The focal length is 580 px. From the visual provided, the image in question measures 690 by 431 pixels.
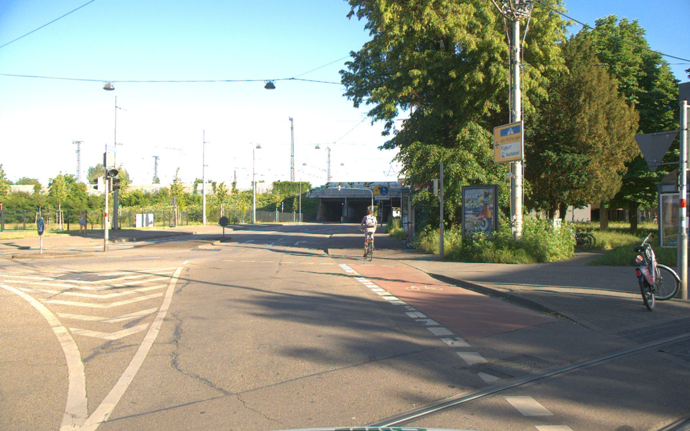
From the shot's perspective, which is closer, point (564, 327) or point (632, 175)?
point (564, 327)

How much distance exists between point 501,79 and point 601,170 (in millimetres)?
6342

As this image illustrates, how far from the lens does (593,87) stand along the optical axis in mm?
25882

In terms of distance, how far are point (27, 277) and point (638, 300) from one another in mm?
12428

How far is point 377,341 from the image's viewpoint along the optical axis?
7.04 m

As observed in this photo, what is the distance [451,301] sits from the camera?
10531mm

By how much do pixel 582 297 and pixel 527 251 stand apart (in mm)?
8938

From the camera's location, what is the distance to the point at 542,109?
26.5 meters

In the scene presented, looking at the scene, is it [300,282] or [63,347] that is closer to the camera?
[63,347]

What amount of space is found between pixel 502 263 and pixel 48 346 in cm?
1478

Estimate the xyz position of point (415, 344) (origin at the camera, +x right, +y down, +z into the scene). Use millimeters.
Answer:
(768, 1487, 6818)

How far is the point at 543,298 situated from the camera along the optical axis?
1037 centimetres

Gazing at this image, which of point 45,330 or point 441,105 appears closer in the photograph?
point 45,330

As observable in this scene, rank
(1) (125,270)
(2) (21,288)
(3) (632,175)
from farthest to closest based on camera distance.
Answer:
(3) (632,175)
(1) (125,270)
(2) (21,288)

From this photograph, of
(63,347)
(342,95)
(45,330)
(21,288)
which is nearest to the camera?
(63,347)

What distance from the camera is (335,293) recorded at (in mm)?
11486

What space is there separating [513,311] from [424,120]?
1888cm

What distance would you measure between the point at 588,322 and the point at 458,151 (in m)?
17.6

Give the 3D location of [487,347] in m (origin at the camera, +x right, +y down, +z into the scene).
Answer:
(1.59, 1.51, 6.75)

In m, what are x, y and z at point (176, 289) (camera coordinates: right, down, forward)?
(-3.46, 1.47, 11.50)

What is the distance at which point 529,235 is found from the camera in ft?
65.8

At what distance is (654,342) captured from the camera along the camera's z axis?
735 cm

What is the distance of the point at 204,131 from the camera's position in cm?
6492
